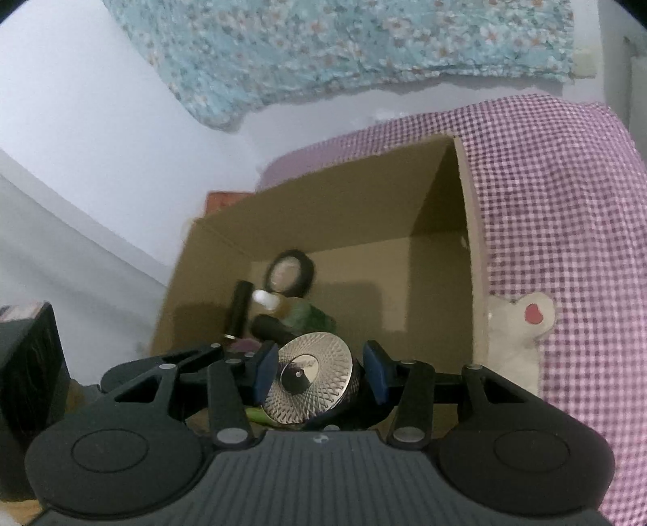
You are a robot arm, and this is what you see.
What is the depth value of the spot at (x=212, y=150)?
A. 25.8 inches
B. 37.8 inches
B. 37.8 inches
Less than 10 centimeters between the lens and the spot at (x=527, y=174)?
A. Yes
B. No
B. No
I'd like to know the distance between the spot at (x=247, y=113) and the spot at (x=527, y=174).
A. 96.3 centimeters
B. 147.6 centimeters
A. 96.3 centimeters
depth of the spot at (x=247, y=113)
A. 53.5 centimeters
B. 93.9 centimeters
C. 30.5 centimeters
B. 93.9 centimeters
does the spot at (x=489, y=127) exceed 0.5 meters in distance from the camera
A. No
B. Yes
A. No
